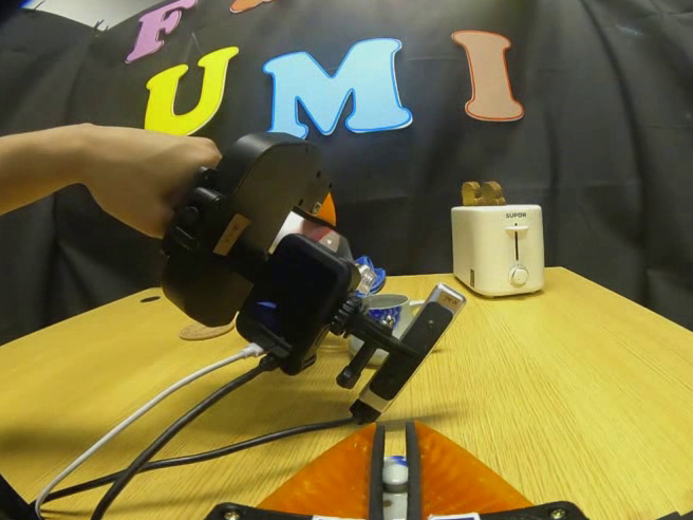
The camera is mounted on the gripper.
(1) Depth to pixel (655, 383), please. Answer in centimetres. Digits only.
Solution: 18.2
